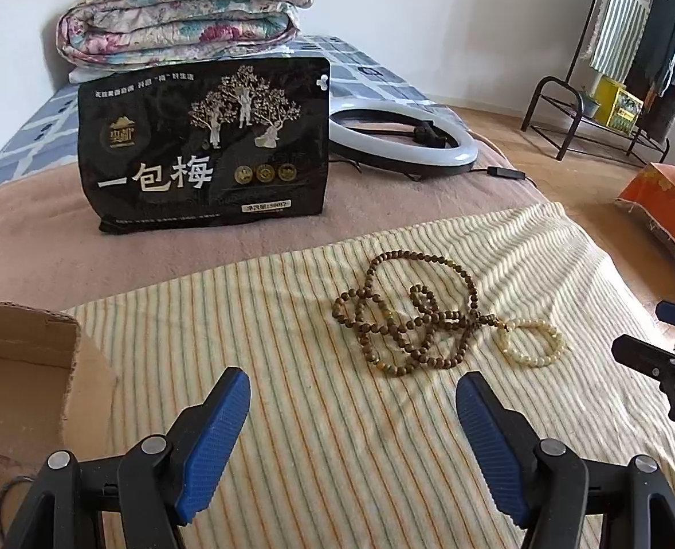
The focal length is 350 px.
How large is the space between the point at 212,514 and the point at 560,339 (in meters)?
0.30

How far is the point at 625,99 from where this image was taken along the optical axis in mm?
1348

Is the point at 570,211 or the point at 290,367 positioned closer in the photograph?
the point at 290,367

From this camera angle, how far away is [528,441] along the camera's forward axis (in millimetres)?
71

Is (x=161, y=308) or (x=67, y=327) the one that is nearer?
(x=67, y=327)

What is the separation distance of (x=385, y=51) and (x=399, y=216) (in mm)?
1469

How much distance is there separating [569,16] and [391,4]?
3.896 feet

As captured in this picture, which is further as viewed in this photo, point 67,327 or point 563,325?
point 563,325

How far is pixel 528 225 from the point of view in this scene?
1.271 feet

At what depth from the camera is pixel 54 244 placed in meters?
0.28

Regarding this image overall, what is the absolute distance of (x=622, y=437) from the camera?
0.20 m

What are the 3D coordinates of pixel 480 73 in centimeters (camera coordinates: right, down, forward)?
(77.4, -111.5, 160.3)

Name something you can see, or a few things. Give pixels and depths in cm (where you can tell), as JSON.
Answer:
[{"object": "ring light", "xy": [403, 137]}, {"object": "black snack bag", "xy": [205, 145], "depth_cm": 28.4}, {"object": "long brown bead necklace", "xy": [406, 323]}, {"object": "clothes rack", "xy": [635, 48]}, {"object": "pale bead bracelet", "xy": [505, 345]}, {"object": "striped towel", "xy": [263, 289], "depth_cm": 27.1}]

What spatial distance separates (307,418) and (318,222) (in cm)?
19.5

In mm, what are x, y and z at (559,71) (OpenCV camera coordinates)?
(1389, -1299, 1637)

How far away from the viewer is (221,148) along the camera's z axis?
0.29 m

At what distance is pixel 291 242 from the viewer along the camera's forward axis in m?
0.32

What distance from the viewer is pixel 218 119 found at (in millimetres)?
273
